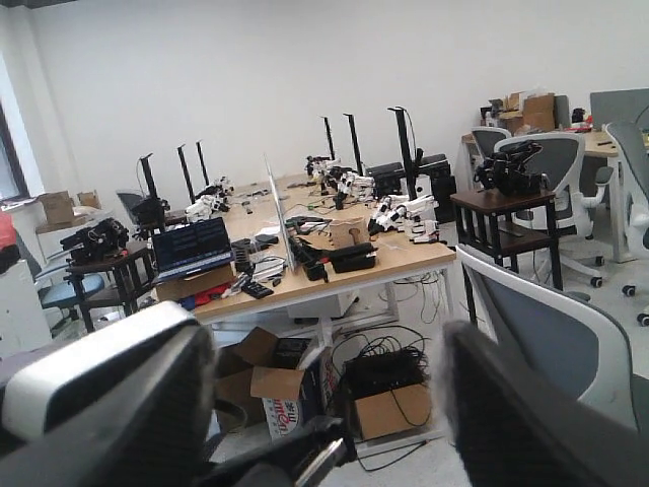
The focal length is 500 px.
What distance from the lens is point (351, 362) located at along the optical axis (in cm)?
230.1

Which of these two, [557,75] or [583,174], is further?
[557,75]

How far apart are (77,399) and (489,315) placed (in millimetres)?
1203

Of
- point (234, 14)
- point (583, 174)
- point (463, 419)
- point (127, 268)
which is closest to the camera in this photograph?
point (463, 419)

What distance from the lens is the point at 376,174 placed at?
4.964 metres

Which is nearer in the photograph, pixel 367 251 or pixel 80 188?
pixel 367 251

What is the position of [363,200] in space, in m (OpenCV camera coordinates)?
(0.233, -0.126, 3.076)

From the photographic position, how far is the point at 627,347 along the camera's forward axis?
2.683ft

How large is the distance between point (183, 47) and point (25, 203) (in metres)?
2.069

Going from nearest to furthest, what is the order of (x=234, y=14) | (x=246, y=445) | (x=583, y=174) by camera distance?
(x=246, y=445)
(x=583, y=174)
(x=234, y=14)

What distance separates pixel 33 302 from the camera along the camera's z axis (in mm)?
3210

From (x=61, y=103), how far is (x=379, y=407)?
179.12 inches

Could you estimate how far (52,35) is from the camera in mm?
4895

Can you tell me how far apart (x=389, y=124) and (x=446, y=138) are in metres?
0.610

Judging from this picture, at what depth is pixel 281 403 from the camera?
2.071m

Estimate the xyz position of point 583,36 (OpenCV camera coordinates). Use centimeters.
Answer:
(256.3, -183.7, 499.3)

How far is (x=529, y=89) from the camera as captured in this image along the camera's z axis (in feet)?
16.811

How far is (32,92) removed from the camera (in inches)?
193.60

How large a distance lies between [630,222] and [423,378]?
4.419 feet

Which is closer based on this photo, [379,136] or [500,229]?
[500,229]

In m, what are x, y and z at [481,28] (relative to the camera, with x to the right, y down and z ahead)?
(1.556, -1.923, 5.023)

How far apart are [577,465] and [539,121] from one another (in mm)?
5220

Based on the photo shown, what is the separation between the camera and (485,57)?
5.072 m
